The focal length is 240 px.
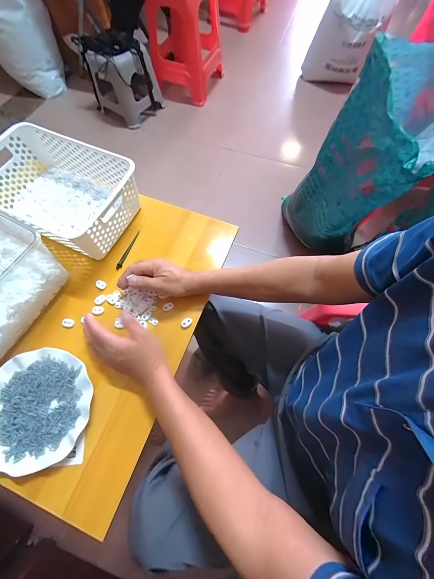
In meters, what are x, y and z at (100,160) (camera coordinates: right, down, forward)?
(-0.250, -0.278, 0.507)

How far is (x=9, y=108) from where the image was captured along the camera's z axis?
5.027ft

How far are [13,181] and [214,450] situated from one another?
690 millimetres

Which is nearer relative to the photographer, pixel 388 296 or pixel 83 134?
pixel 388 296

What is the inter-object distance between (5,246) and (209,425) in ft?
1.634

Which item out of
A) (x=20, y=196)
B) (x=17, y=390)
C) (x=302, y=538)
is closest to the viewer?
(x=302, y=538)

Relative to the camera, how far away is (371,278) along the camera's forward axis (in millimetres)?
295

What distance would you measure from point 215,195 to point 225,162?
0.762 feet

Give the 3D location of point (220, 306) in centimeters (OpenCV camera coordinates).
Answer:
(0.8, 4.0, 54.5)

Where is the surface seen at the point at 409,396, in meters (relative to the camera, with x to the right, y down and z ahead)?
(0.168, 0.093, 0.205)

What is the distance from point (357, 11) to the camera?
3.896 feet

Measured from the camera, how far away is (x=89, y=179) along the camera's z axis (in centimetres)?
56.6

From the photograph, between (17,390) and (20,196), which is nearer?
(17,390)

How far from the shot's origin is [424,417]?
18.8cm

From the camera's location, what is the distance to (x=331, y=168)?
30.25 inches

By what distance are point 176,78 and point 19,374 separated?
166.2cm

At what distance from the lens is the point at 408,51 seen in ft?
1.884

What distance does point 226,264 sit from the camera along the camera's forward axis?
1.123 m

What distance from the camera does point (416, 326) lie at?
0.745ft

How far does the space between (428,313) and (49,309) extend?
23.51 inches

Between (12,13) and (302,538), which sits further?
(12,13)

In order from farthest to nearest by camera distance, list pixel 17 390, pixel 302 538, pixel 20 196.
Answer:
1. pixel 20 196
2. pixel 17 390
3. pixel 302 538

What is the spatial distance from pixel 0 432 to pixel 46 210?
444mm
